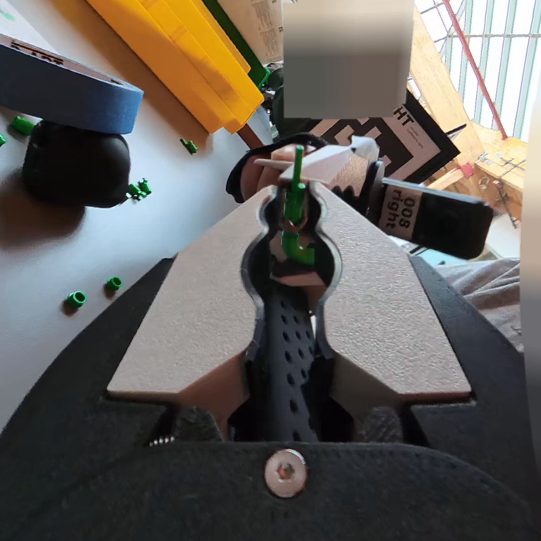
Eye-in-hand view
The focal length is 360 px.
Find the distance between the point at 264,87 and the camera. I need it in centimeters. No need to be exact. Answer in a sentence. Along the camera's viewing axis, the point at 264,87 is 108 cm out.
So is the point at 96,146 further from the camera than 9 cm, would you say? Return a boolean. True
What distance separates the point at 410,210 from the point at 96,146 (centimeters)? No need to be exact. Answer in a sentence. distance from the point at 410,210 to the point at 96,146 is roughly 21 cm
